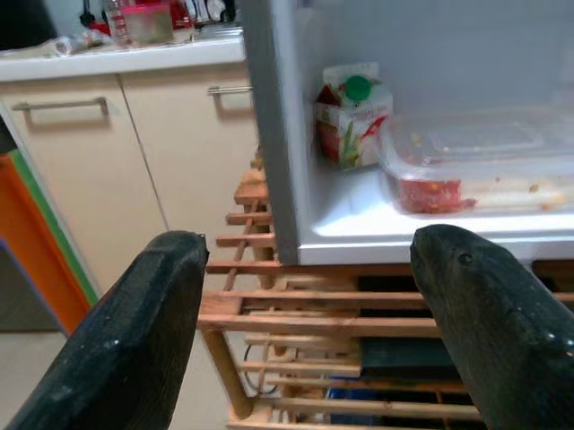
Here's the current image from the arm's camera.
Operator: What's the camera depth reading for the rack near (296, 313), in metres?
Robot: 0.325 metres.
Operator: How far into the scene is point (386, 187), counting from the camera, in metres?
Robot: 0.390 metres.
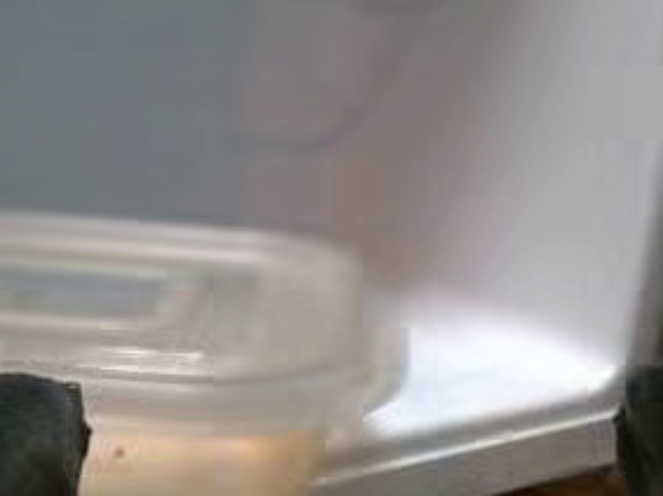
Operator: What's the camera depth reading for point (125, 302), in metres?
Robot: 0.259 metres.
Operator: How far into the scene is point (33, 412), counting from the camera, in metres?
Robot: 0.082 metres.
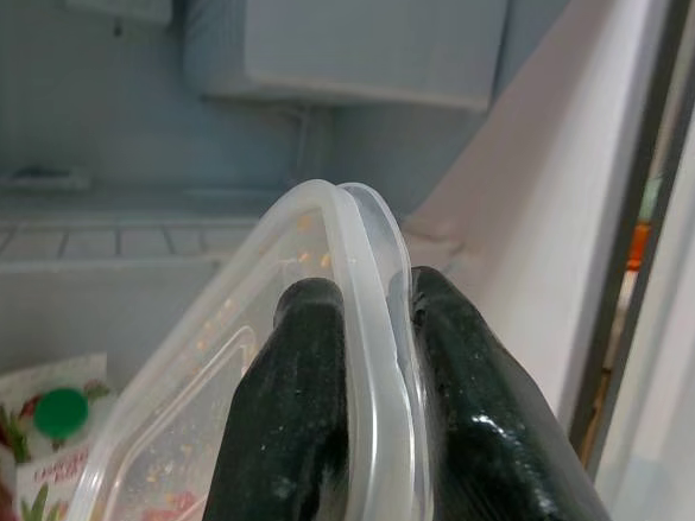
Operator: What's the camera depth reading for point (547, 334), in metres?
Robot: 0.317 metres.
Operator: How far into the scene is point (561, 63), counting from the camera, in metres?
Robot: 0.291 metres.
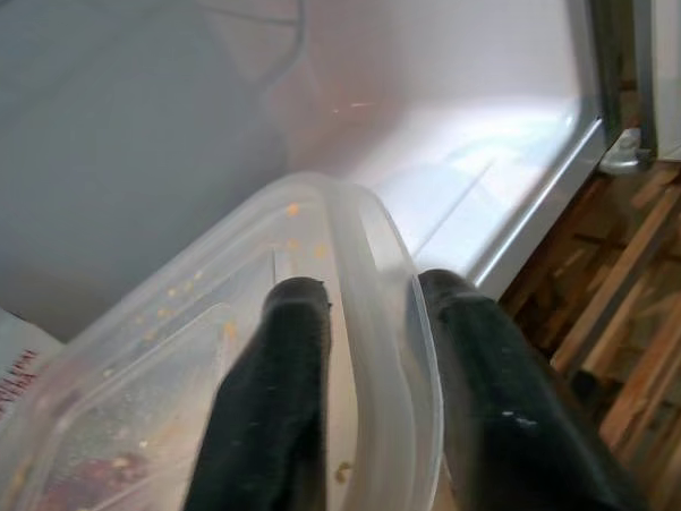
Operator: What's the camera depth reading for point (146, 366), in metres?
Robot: 0.187 metres.
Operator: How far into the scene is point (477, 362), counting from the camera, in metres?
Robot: 0.067 metres.
